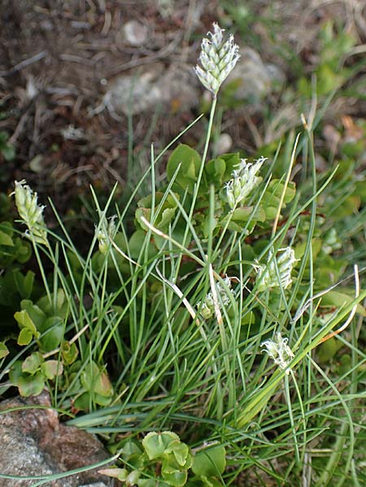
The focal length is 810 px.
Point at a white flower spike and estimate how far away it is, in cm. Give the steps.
Pixel: (216, 59)
Edges: (213, 96), (223, 29)
Size in the image = √((223 - 213)² + (96 - 29)²) = 68 px
Physical size ≈ 1.7 cm
Distance from the camera = focal length × physical size / size in the image = 810 × 1.7 / 68 = 20.2 cm
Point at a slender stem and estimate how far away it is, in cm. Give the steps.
Pixel: (204, 157)
Edges: (185, 239), (215, 98)
Size in the image = √((215 - 185)² + (239 - 98)²) = 144 px
Physical size ≈ 3.6 cm
Distance from the camera = focal length × physical size / size in the image = 810 × 3.6 / 144 = 20.2 cm
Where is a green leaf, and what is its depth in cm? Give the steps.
Pixel: (185, 166)
Edges: (183, 144), (189, 192)
Size in the image = √((189 - 183)² + (192 - 144)²) = 48 px
Physical size ≈ 1.4 cm
Distance from the camera = focal length × physical size / size in the image = 810 × 1.4 / 48 = 23.6 cm
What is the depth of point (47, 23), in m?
0.339
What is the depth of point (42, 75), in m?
0.336
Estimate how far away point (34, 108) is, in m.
0.332
